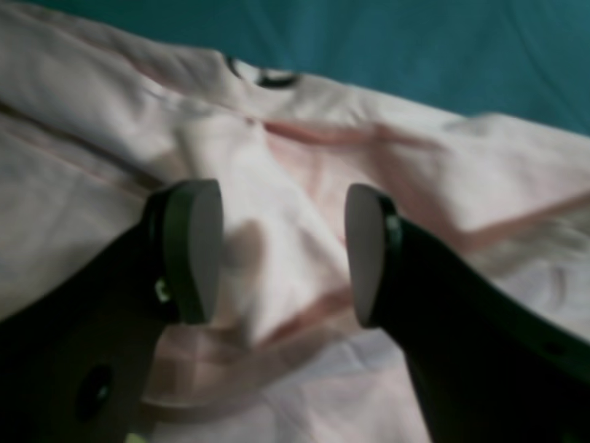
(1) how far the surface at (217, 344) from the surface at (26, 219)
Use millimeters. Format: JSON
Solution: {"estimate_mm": 160}
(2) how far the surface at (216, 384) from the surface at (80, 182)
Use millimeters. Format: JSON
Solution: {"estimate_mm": 156}
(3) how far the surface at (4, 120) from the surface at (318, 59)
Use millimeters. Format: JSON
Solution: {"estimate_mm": 226}
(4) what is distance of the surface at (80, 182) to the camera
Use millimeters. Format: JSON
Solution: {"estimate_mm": 217}
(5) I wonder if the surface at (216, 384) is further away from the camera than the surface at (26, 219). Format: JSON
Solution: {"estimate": false}
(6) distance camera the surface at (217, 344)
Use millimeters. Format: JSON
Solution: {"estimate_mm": 182}
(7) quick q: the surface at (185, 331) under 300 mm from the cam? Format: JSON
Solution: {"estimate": true}
